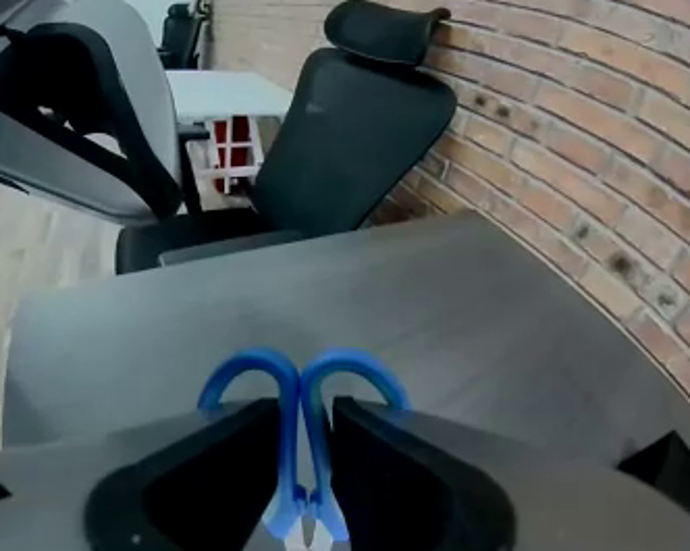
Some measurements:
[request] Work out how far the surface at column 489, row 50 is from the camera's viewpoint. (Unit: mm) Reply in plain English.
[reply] 521 millimeters.
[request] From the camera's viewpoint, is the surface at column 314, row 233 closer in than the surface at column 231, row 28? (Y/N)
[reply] Y
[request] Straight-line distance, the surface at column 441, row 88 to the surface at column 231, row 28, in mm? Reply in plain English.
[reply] Just about 1762 millimeters.
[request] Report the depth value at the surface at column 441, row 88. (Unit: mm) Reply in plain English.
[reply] Somewhere near 549 millimeters.
